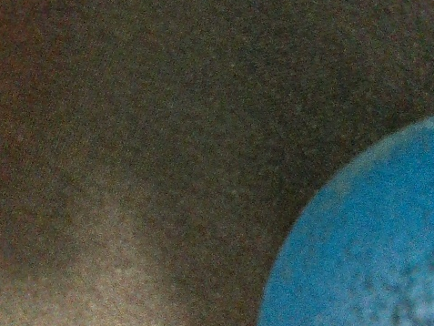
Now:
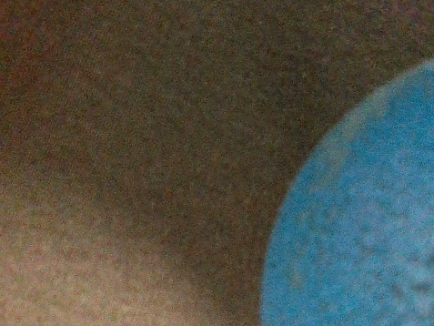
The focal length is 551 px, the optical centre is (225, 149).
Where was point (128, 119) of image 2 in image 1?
[103, 218]
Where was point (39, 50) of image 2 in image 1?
[7, 147]
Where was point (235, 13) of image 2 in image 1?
[215, 103]
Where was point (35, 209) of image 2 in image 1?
[5, 316]
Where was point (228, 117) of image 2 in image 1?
[210, 214]
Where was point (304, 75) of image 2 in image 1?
[290, 168]
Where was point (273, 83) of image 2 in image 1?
[257, 177]
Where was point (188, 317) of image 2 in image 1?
out of view
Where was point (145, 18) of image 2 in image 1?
[119, 111]
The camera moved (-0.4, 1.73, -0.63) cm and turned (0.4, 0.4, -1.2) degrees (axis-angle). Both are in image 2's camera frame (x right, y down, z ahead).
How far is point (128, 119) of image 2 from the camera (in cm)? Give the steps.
Same point in image 1: (103, 218)
Lens distortion: small
Without the rotation = (103, 218) rotated by (-0.4, -0.4, 1.2) degrees = (97, 219)
Shift in y = 219 - 119 = 100 px
Pixels from centre = 219 - 149 = 70 px
Depth = (focal length * move down - pixels from centre * move ahead) / shift = (551 * 1.73 - 70 * (-0.63)) / 100 = (953.23 - (-44.1)) / 100 = 997.33 / 100 = 10.0 cm
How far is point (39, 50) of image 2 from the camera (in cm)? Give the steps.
Same point in image 1: (7, 147)
Lens distortion: small
Without the rotation = (7, 147) rotated by (-0.4, -0.4, 1.2) degrees = (3, 146)
Shift in y = 146 - 50 = 96 px
Pixels from centre = 146 - 149 = -3 px
Depth = (focal length * move down - pixels from centre * move ahead) / shift = (551 * 1.73 - (-3) * (-0.63)) / 96 = (953.23 - 1.89) / 96 = 951.34 / 96 = 9.9 cm
